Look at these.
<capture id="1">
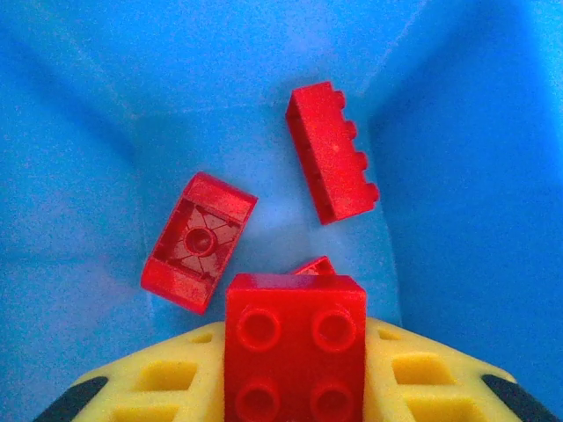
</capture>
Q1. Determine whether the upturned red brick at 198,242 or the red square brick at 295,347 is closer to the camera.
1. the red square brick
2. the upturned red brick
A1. 1

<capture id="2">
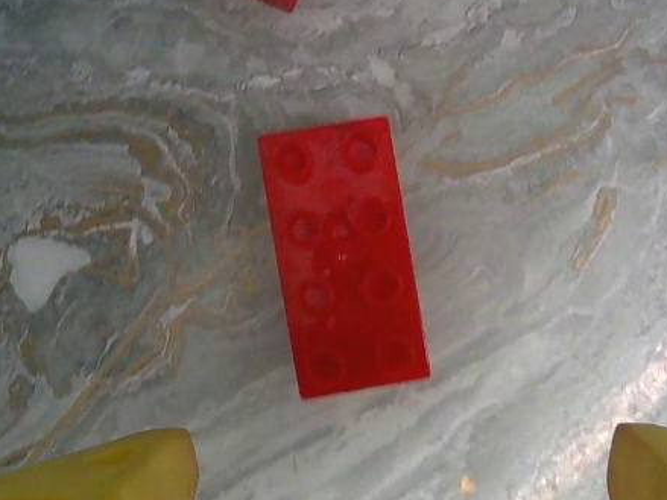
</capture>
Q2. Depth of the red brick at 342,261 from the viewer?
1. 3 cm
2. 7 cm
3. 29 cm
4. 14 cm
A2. 4

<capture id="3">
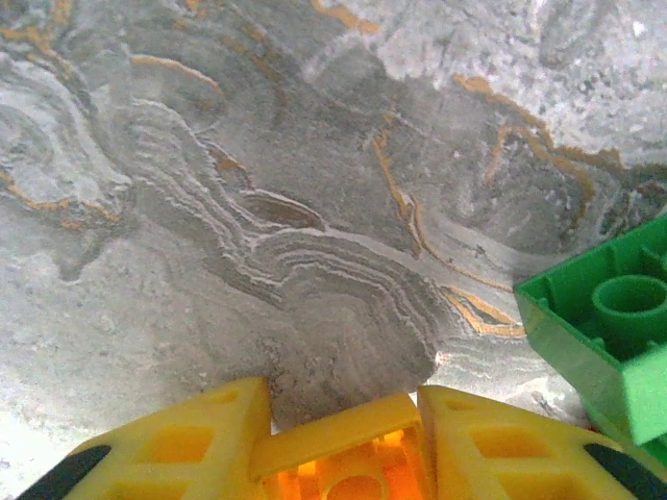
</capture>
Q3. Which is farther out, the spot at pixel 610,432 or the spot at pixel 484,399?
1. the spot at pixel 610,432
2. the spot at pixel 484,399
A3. 1

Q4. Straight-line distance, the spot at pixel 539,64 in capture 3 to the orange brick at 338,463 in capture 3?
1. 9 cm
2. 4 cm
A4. 1

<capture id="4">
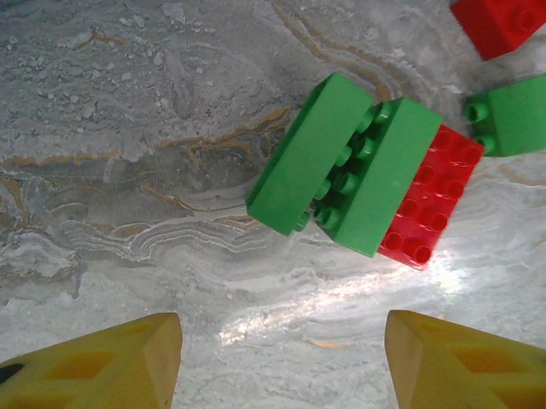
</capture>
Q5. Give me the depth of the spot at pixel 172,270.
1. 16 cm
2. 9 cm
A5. 1

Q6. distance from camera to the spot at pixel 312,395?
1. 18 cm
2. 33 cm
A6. 1

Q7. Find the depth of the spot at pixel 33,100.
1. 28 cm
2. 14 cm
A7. 2

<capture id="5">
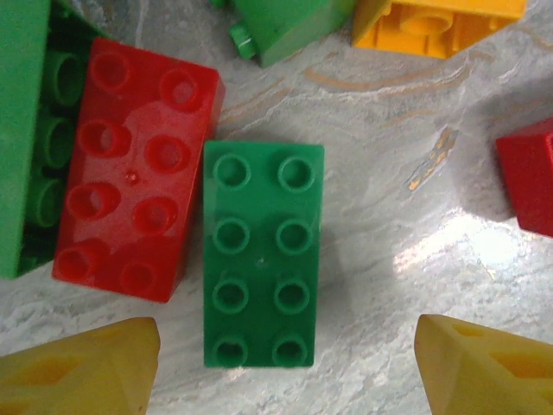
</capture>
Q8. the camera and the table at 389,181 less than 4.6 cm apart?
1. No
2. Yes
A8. 1

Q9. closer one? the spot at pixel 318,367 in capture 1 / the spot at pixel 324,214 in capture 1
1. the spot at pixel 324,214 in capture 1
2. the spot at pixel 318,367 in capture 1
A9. 2

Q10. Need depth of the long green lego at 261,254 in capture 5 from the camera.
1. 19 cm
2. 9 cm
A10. 2

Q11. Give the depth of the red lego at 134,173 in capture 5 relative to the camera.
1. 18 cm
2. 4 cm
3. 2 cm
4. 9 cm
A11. 4

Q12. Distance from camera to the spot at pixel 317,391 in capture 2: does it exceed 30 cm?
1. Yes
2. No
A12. 2

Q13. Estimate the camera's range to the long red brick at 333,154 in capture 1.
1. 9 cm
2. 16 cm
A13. 2

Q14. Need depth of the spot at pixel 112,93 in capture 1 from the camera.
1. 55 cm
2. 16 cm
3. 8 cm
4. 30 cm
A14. 2

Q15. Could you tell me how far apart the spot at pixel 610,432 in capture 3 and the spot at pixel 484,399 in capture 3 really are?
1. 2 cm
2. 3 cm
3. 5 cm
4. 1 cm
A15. 3

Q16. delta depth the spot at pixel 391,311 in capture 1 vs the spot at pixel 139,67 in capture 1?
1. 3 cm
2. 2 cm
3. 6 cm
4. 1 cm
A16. 1

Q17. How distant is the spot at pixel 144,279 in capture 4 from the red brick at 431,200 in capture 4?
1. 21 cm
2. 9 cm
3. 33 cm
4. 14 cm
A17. 4

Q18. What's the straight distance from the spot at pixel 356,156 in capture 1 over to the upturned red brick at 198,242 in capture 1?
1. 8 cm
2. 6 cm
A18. 1

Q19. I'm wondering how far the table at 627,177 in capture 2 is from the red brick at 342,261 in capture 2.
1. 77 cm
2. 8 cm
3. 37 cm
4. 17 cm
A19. 2

